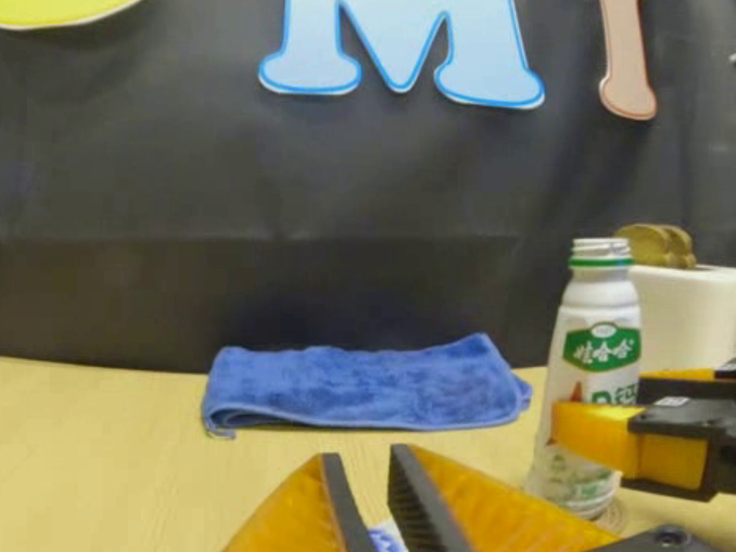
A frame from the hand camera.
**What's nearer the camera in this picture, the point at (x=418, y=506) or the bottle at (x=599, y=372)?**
The point at (x=418, y=506)

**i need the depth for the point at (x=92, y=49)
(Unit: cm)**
Around 51.4 cm

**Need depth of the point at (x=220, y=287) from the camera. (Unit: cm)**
Around 60.0 cm

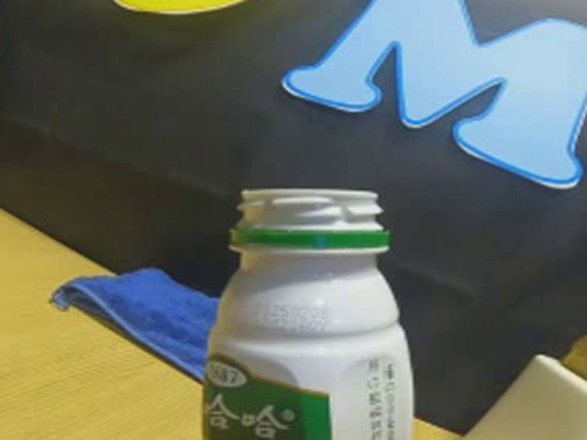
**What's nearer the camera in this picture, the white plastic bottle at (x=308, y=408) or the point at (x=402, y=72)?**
The white plastic bottle at (x=308, y=408)

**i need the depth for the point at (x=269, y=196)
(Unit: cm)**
Around 11.7 cm

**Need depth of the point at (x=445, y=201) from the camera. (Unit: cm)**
Around 57.9 cm

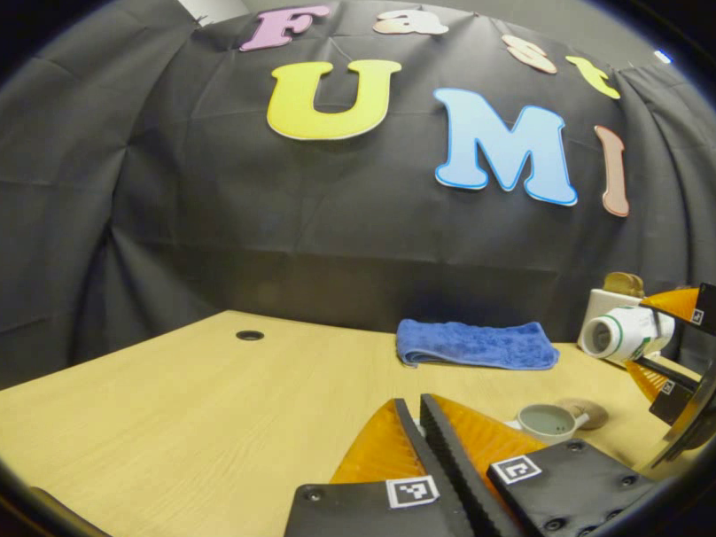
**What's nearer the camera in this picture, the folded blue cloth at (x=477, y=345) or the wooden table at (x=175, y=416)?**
The wooden table

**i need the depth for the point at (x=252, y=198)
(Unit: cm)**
Around 64.4 cm

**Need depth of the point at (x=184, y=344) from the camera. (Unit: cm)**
Around 43.1 cm

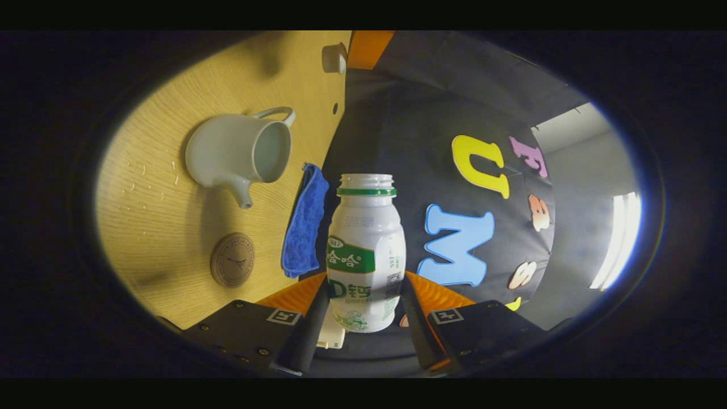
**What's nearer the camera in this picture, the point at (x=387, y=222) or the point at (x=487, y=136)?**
The point at (x=387, y=222)

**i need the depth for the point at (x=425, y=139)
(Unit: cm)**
Around 67.9 cm

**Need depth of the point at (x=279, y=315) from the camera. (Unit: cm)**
Around 7.3 cm

